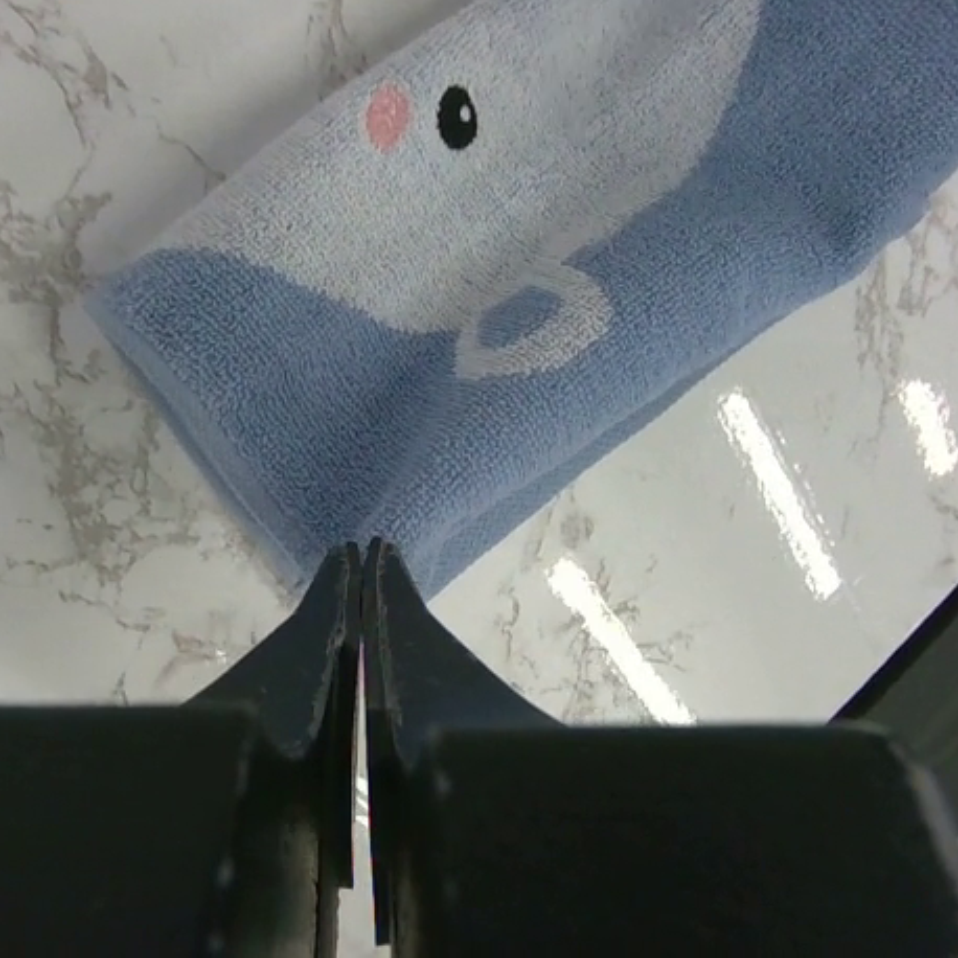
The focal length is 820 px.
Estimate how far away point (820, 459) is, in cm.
30.8
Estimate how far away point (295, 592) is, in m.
0.237
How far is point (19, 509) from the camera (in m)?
0.206
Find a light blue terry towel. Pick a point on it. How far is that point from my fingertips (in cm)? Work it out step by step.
Where the fingertips would meet: at (362, 561), depth ≈ 14.9 cm
Light blue terry towel: at (454, 287), depth ≈ 19.5 cm
Ahead = object depth - fingertip depth = 19.5 - 14.9 = 4.6 cm
Right of the fingertips ≈ 2.1 cm
Down from the fingertips ≈ -5.9 cm
Distance = √(ahead² + right² + down²) = √(4.6² + 2.1² + (-5.9)²) = 7.8 cm
